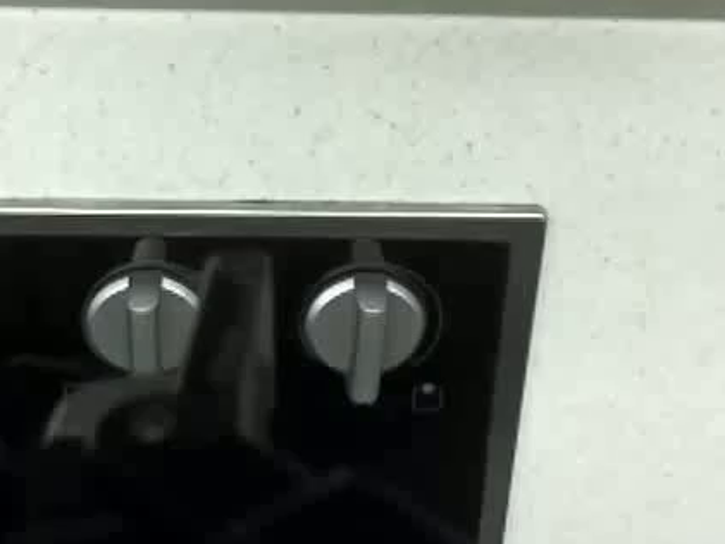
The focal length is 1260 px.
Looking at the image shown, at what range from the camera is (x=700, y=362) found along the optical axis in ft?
1.537

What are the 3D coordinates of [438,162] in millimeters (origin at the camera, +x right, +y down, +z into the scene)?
(25, -36, 415)

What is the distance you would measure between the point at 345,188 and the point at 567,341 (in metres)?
0.104

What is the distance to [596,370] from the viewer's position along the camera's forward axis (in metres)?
0.468

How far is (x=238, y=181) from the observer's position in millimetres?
415

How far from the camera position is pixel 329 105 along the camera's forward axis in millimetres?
401

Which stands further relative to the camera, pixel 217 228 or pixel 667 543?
pixel 667 543

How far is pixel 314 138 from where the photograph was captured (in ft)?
1.335

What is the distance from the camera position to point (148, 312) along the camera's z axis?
421mm

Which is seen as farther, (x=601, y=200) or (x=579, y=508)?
(x=579, y=508)

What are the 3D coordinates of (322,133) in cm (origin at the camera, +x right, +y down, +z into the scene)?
(-1.3, -4.5, 40.6)

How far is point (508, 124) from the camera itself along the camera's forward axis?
40.8 centimetres

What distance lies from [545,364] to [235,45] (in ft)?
0.549

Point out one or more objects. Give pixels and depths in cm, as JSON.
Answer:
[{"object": "cooktop", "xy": [453, 429], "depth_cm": 47.7}]

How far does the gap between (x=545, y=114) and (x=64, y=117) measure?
0.154 meters

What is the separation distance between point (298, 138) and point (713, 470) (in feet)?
0.714

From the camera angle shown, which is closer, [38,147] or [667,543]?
[38,147]

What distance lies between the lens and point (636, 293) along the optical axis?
0.450 metres
